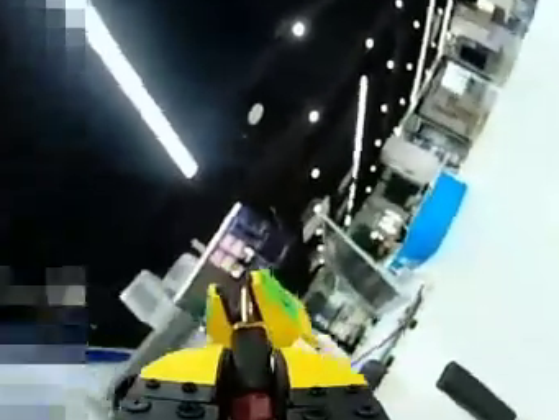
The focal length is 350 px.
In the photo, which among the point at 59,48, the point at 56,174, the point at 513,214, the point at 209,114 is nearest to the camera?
the point at 513,214

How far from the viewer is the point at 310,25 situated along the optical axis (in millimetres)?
3618

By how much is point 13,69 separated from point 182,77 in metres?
1.478

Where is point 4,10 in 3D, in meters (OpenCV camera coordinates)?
(-1.602, -1.134, 1.279)

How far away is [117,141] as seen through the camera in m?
2.557

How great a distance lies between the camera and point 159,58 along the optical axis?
8.043ft

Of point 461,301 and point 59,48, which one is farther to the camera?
point 59,48

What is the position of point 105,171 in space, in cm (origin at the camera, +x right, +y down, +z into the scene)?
(-145.0, -30.5, 262.3)

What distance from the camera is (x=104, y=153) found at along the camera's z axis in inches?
99.26

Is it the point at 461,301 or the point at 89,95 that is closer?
the point at 461,301

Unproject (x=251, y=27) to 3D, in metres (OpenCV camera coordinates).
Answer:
(-0.255, -1.765, 3.008)

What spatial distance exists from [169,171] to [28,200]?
1405mm

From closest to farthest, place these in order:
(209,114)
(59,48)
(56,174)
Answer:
(59,48)
(56,174)
(209,114)

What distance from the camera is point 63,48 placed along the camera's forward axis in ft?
5.788

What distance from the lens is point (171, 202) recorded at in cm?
346.7

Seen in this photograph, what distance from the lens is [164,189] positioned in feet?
10.793

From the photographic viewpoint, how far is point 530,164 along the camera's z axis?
1.382ft

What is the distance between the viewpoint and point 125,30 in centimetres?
207.8

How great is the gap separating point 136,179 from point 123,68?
127.4 centimetres

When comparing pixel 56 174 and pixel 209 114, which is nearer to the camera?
pixel 56 174

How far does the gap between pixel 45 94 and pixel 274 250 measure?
6.001 feet

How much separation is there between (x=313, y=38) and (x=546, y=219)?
4091 mm

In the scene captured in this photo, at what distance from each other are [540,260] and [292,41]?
3.827 meters
